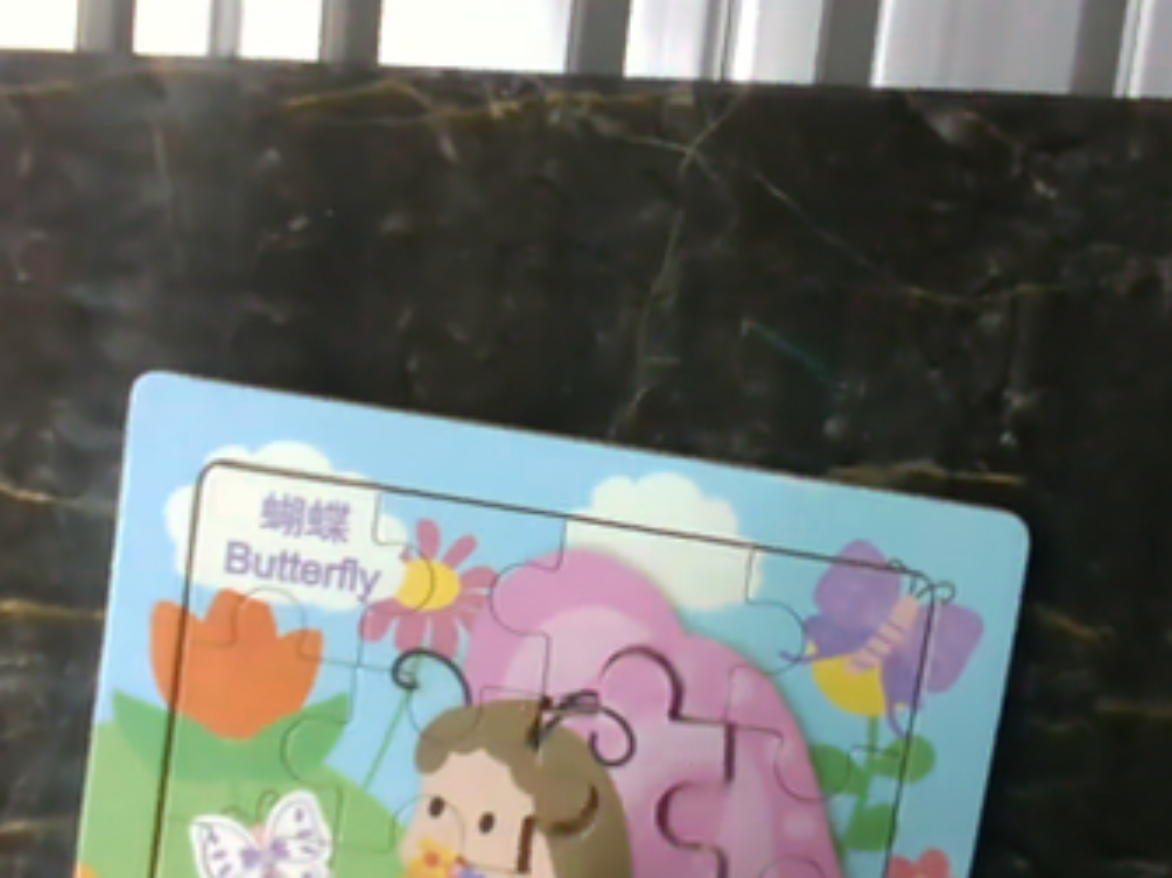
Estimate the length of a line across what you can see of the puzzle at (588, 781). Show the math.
Real size ≈ 14.6 cm
Edge pixels: (100, 722), (975, 828)
Size in the image = √((975 − 100)² + (828 − 722)²) = 881 px
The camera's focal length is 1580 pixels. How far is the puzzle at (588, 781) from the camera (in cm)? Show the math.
Distance from the camera = focal length × real size / size in the image = 1580 × 14.6 / 881 = 26.2 cm
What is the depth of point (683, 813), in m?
0.262
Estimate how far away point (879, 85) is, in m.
0.251
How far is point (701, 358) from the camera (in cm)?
25.6
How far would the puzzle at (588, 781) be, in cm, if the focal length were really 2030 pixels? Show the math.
Distance from the camera = focal length × real size / size in the image = 2030 × 14.6 / 881 = 33.6 cm
